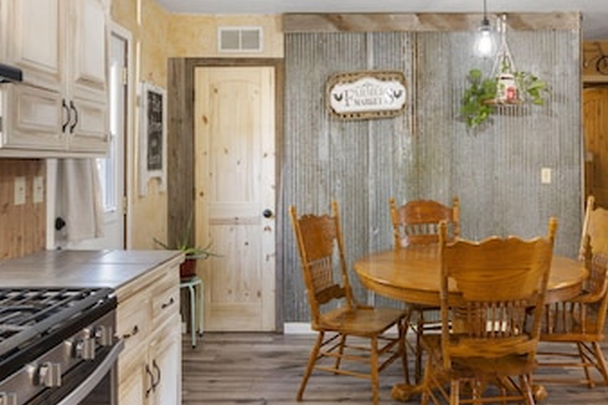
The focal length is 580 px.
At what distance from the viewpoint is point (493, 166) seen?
443 cm

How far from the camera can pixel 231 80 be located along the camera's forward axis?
15.1ft

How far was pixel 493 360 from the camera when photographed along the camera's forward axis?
8.13 feet

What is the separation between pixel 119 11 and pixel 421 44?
220 centimetres

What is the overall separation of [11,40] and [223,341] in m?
3.02

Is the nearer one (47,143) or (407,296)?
(47,143)

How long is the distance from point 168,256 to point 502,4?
3.16 metres

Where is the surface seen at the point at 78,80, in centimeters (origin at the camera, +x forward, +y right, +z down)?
(234, -88, -49)

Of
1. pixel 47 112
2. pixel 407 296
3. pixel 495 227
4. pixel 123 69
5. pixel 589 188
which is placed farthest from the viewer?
pixel 589 188

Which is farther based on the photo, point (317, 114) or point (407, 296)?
point (317, 114)

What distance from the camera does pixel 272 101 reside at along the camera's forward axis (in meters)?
4.57

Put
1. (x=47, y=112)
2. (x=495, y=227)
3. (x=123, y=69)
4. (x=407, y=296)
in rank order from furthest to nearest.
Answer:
(x=495, y=227) > (x=123, y=69) > (x=407, y=296) > (x=47, y=112)

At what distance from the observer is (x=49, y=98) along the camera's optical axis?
2111mm

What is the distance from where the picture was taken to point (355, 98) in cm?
441

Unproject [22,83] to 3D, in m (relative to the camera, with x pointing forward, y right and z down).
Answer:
(1.92, -0.90, -0.39)

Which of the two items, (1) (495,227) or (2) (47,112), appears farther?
(1) (495,227)

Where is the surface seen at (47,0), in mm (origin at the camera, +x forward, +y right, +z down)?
(2090, -903, -720)

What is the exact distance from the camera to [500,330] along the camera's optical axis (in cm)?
246

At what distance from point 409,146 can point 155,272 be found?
264 cm

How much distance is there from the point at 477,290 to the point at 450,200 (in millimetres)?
2276

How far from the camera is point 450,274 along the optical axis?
2289 mm

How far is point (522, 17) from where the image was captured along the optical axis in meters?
4.39

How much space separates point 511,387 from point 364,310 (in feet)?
2.98
